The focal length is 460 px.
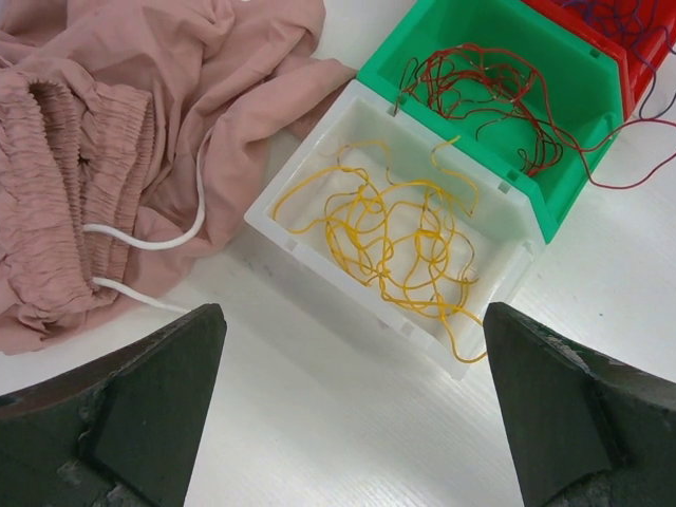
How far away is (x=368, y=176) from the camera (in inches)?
14.38

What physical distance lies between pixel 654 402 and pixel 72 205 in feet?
1.079

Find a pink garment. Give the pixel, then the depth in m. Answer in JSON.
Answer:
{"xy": [115, 127], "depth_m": 0.322}

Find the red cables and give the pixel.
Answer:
(495,100)

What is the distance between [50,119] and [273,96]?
0.144 metres

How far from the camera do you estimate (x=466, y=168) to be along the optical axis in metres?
0.295

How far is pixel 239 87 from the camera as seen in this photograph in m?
0.343

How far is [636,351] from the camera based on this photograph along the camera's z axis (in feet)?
1.141

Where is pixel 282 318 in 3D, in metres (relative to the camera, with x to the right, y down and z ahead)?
(-0.042, 0.050, 0.354)

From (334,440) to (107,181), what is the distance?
24.5 centimetres

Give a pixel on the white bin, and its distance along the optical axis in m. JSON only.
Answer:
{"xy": [369, 301], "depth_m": 0.280}

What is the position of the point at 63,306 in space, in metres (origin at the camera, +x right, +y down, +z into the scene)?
(-0.175, 0.034, 0.298)

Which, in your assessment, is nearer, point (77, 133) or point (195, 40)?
point (77, 133)

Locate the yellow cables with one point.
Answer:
(390, 238)

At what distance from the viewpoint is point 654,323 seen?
0.352m

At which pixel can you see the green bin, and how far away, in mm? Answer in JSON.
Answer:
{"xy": [559, 201], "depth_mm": 330}

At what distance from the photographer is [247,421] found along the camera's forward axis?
1.115ft

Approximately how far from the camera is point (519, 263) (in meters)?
0.320

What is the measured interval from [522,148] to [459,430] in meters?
0.232

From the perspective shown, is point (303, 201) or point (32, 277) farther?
point (303, 201)

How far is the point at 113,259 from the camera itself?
33.3 cm
